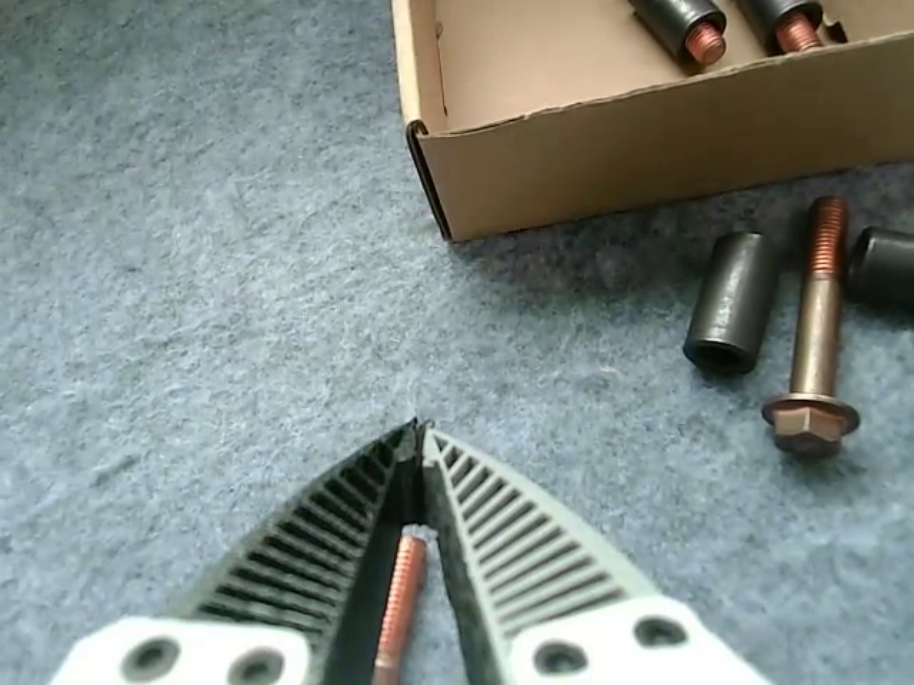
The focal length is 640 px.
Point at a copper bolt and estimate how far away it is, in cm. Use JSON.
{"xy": [706, 43], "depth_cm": 20.3}
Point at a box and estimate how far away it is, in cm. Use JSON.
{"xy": [550, 113], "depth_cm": 15.6}
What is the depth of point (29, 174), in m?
0.26
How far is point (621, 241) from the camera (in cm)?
19.4
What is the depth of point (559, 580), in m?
0.09
